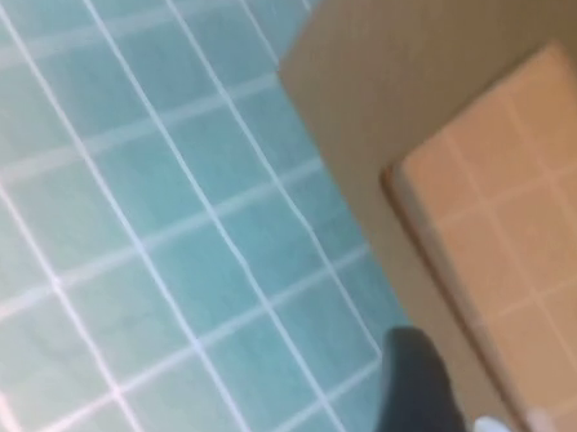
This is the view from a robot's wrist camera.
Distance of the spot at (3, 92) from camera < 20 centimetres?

no

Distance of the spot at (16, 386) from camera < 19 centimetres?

no

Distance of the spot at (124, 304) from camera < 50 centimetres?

yes

